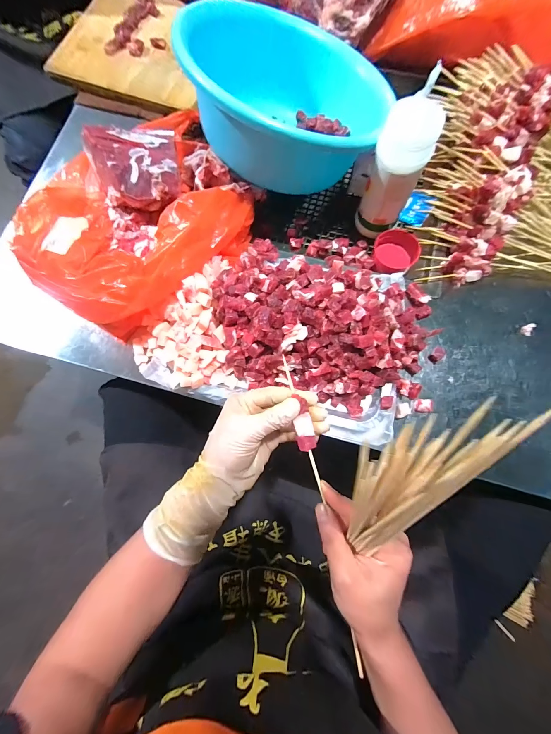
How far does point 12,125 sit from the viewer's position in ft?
1.929

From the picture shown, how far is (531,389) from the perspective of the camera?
0.377 meters

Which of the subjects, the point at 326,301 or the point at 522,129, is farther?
the point at 522,129

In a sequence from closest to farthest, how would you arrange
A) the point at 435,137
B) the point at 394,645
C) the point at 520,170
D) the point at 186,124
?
the point at 394,645 → the point at 435,137 → the point at 520,170 → the point at 186,124

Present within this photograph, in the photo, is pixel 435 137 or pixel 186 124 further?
pixel 186 124

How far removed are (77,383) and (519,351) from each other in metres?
1.241

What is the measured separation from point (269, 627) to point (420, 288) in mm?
467

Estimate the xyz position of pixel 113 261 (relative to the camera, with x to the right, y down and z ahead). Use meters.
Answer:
(-0.180, -0.118, 0.318)

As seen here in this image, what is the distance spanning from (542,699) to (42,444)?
2.033 meters

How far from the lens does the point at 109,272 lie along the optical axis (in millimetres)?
309

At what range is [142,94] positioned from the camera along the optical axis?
482 millimetres

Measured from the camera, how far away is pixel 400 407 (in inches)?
14.21

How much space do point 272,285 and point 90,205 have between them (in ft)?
1.124

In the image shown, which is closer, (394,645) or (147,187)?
(394,645)

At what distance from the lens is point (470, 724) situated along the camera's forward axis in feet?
3.484

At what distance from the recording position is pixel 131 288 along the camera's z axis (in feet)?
0.985

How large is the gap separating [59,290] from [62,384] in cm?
87.8

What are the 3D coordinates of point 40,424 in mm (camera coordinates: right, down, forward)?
(-850, 207, 1032)

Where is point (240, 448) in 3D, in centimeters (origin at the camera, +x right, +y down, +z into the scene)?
(-3.0, 7.0, 24.6)

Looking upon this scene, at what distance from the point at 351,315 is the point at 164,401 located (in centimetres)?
37.4

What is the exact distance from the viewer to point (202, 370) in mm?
364

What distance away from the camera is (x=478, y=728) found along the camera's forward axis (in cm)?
105.5

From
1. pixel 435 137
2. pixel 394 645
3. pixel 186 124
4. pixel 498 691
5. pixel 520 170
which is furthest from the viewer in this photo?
pixel 498 691
